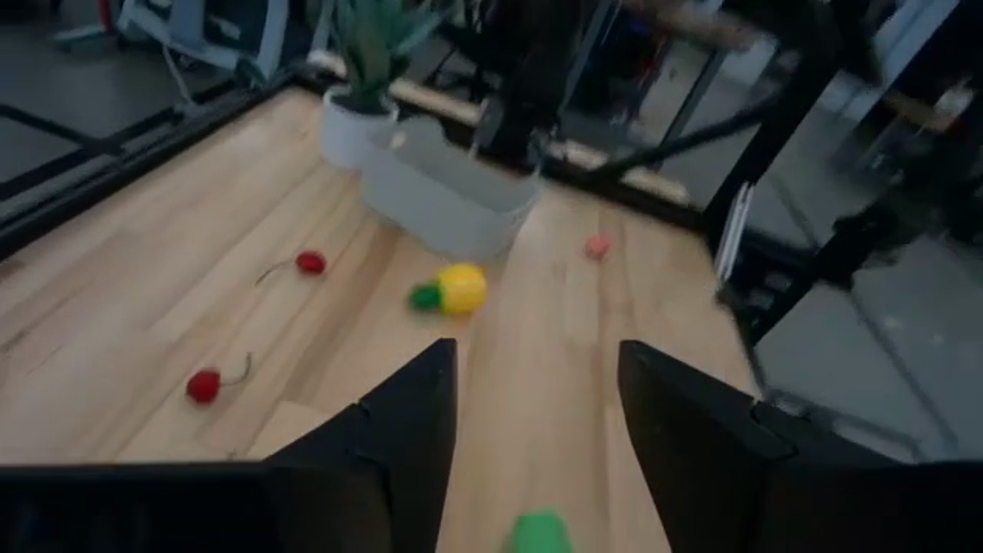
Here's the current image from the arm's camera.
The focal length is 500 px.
The small red fruit seen at column 203, row 386 — depth? Answer in a sentence. Answer: Measured from the camera, the small red fruit seen at column 203, row 386 is 356mm away.
Should the hand be moved left or right to match up with the small red fruit seen at column 203, row 386? Answer in a sentence. Answer: The lateral correction needed for the small red fruit seen at column 203, row 386 is to the left.
